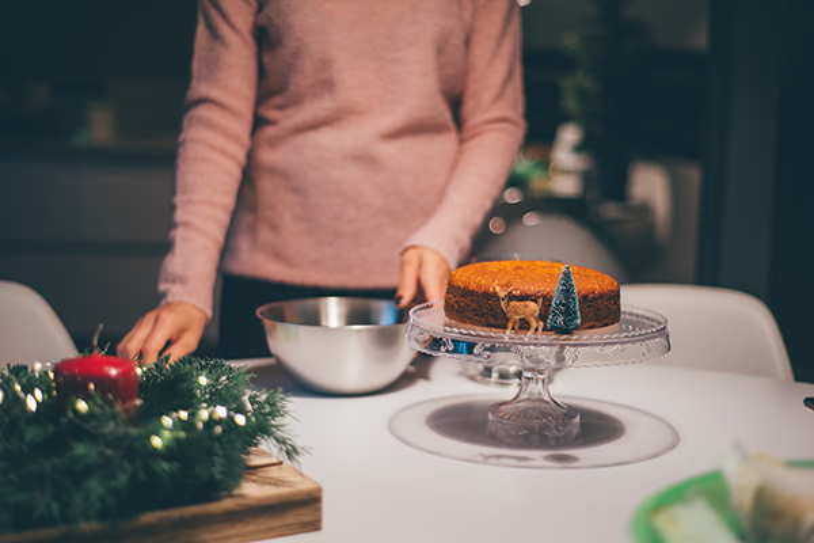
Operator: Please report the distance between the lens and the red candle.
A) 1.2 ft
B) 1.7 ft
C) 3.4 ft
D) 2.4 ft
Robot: C
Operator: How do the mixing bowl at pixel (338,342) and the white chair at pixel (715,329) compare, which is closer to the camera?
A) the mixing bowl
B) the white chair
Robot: A
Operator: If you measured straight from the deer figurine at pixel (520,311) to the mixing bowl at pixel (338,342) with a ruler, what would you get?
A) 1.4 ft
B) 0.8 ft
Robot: B
